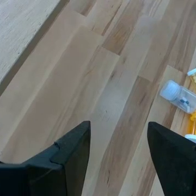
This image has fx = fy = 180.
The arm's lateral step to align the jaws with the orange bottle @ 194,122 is 141 millimeters right.
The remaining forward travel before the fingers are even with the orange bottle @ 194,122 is 173 millimeters.
